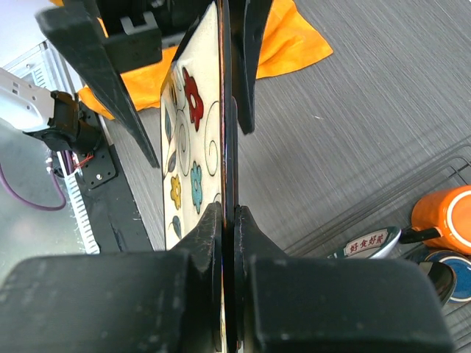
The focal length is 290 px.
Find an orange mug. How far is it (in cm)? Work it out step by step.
Pixel: (444, 209)
Edge pixels: (441, 190), (441, 247)
Apparent size = 247 - 190 = 57 px
Physical size ≈ 7.3 cm
Depth = focal length × physical size / apparent size = 290 × 7.3 / 57 = 37.1 cm
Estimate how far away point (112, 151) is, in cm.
58.5
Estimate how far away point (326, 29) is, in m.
0.542
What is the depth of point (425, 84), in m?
0.483
